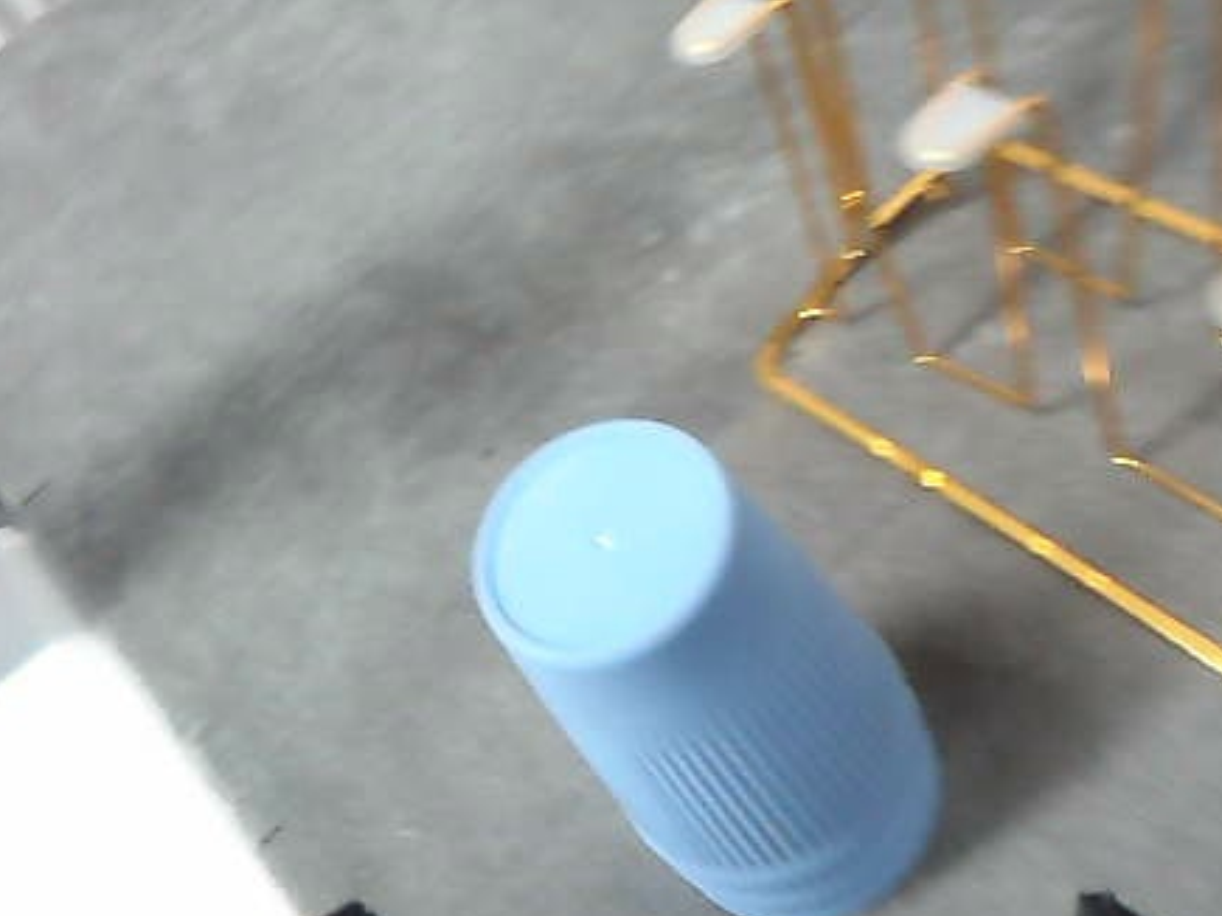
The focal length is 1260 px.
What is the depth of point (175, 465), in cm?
52.4
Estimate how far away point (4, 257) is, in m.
0.631
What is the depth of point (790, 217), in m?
0.484
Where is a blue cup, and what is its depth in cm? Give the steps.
Position in the image: (731, 698)
Edge pixels: (587, 762), (828, 588)
Size in pixels = √((828 - 587)² + (762 - 588)²) = 297 px
Actual size ≈ 6.7 cm
Distance from the camera = focal length · actual size / size in pixels = 1260 · 6.7 / 297 = 28.4 cm
